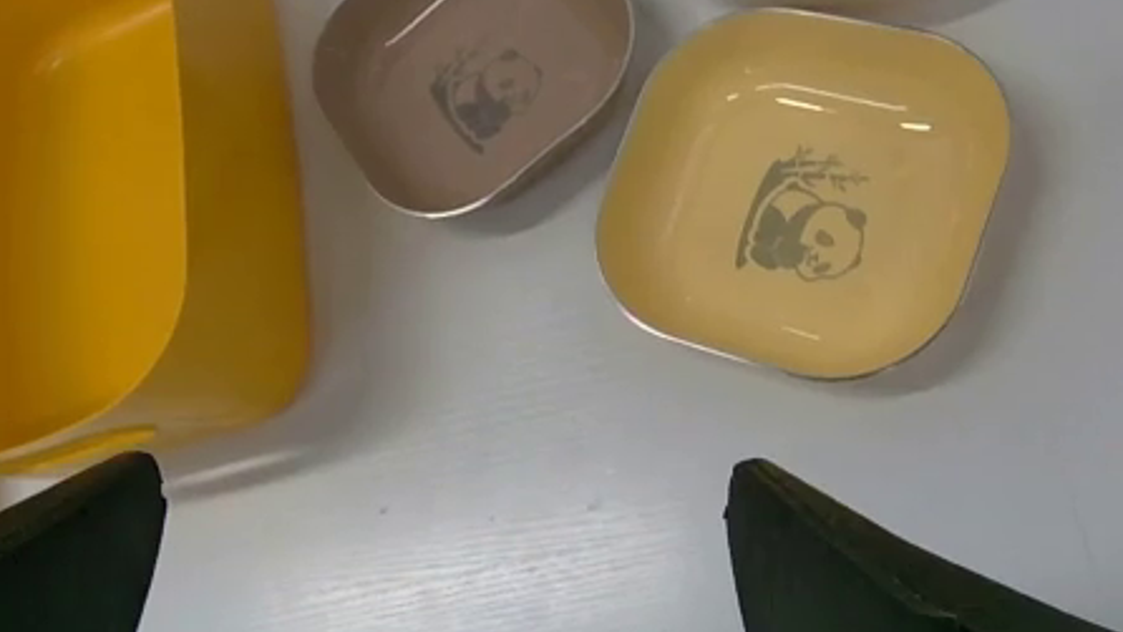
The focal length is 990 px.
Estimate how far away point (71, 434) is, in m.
0.391
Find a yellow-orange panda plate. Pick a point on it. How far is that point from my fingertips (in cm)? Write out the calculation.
Where the fingertips would meet: pixel (439, 482), depth ≈ 14.9 cm
Yellow-orange panda plate: pixel (812, 159), depth ≈ 41.6 cm
Ahead = object depth - fingertip depth = 41.6 - 14.9 = 26.7 cm
Right of the fingertips ≈ 14.7 cm
Down from the fingertips ≈ -10.2 cm
Total distance = sqrt(ahead^2 + right^2 + down^2) = sqrt(26.7^2 + 14.7^2 + (-10.2)^2) = 32.1 cm
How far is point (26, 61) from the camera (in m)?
0.589
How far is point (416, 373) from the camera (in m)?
0.464
